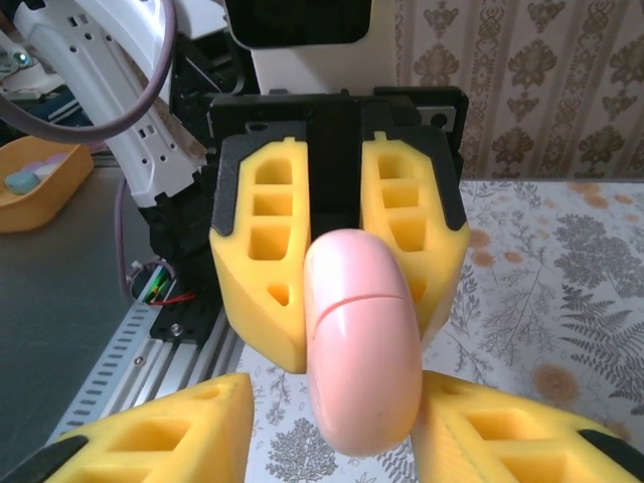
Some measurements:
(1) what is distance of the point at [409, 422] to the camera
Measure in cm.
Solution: 7.2 cm
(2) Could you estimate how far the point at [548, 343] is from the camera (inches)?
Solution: 16.1 in
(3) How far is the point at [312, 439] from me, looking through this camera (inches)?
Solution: 14.1 in
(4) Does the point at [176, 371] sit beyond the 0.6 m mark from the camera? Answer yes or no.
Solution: no
